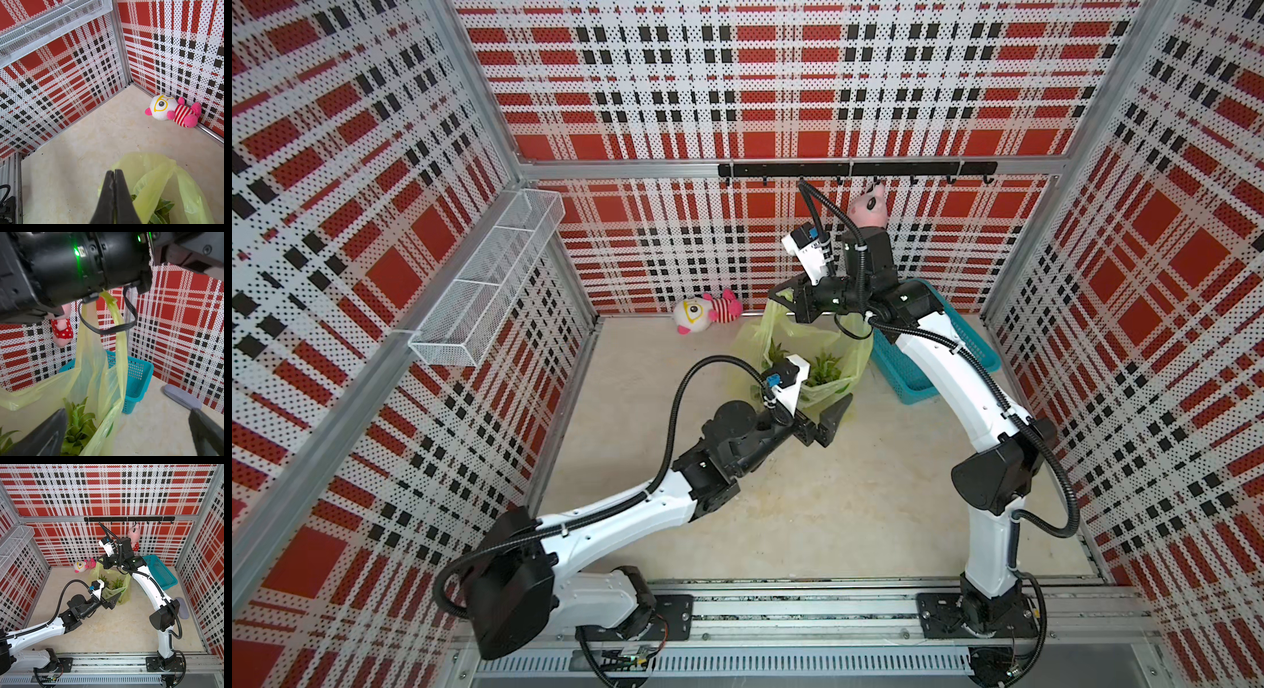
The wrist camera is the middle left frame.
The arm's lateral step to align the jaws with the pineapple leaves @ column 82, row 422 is 83 millimeters to the left.
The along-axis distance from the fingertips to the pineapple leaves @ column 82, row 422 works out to 85 millimeters.
